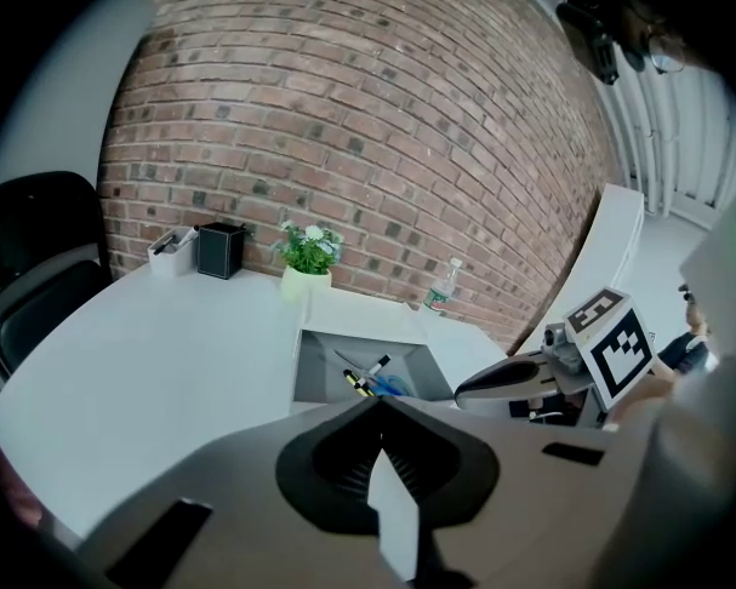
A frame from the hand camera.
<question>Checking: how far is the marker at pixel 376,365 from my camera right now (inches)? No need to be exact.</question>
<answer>about 13 in</answer>
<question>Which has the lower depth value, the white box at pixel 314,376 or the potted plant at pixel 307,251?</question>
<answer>the white box</answer>
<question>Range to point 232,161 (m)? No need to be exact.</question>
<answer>about 0.35 m</answer>
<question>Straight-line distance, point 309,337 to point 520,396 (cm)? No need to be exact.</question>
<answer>about 29 cm</answer>
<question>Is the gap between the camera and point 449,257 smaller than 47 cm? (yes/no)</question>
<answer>no</answer>
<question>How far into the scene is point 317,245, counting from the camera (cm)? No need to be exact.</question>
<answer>about 38 cm</answer>
